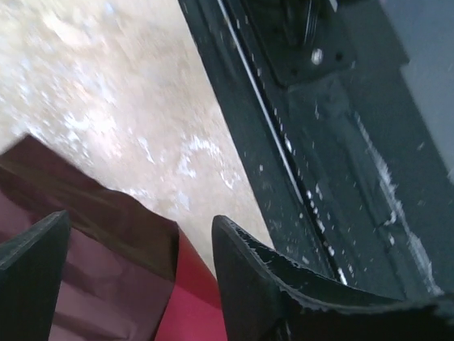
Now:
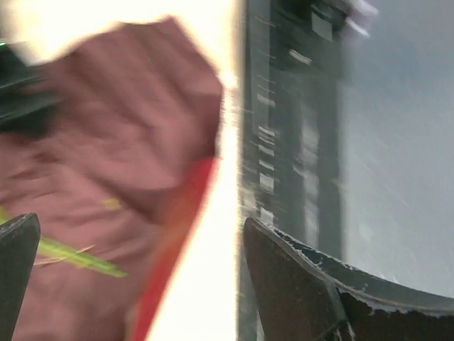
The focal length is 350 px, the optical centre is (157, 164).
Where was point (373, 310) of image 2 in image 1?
on the gripper
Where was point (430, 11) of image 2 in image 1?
out of view
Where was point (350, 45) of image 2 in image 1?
[376, 4]
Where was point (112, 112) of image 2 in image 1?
hidden
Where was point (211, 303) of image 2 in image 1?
out of view
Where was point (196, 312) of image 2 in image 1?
out of view
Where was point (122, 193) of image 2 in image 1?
out of view
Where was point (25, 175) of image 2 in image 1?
out of view
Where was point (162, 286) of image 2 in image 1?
out of view
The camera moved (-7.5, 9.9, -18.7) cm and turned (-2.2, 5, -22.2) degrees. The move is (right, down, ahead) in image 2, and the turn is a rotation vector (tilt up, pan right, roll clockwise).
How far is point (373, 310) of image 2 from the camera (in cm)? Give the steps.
In image 1: it moves with the camera, so can't triangulate
Estimated depth: about 6.0 cm
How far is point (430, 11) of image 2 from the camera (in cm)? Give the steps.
In image 1: out of view, so can't triangulate
Estimated depth: about 52.1 cm
